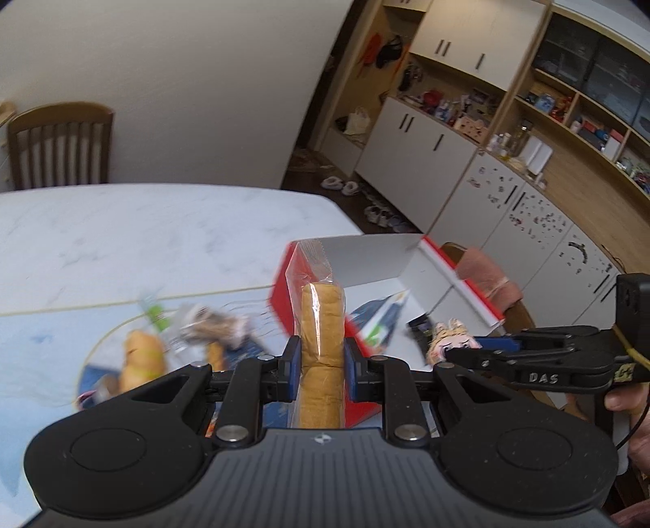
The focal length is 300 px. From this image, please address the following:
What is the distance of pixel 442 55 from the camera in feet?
5.887

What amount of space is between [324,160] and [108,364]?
10.101 ft

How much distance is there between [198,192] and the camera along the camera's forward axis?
1.850 ft

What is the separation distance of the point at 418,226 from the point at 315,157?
1.427 m

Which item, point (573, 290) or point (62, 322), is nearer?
point (62, 322)

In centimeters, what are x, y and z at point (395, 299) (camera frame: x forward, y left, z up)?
(41.3, -10.2, -4.0)

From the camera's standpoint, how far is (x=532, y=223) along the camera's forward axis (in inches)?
60.59

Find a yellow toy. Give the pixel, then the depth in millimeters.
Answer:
(142,358), 246 millimeters

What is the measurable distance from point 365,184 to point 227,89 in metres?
1.936

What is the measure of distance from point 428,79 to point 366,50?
2.430 feet

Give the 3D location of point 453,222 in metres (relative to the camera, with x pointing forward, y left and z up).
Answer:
(2.020, -0.941, 0.344)

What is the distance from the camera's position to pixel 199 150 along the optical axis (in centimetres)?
116.1

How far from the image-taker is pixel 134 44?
0.691m

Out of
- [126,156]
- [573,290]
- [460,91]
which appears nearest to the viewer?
[126,156]

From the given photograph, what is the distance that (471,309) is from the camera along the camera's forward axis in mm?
457

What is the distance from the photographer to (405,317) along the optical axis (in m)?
0.509

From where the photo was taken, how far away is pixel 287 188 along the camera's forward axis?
8.053ft

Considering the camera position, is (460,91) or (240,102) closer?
(240,102)
